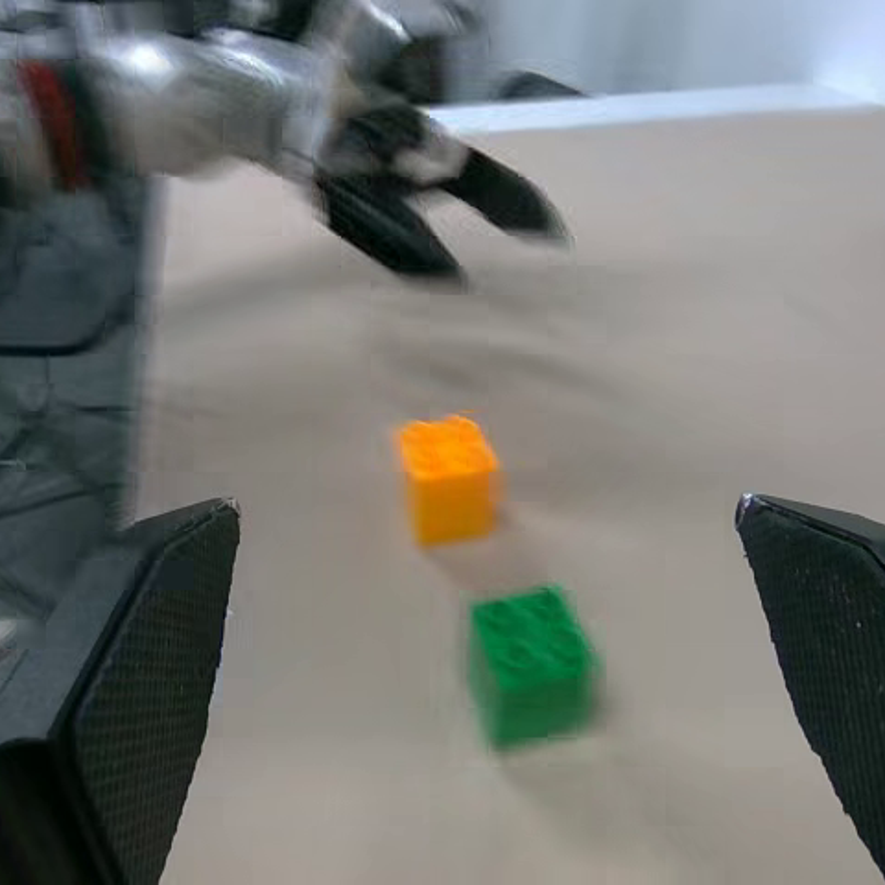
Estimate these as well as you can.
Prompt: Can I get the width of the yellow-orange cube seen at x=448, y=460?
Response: Roughly 3.3 centimetres.

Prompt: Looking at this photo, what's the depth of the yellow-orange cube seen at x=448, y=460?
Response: Roughly 26.6 centimetres.

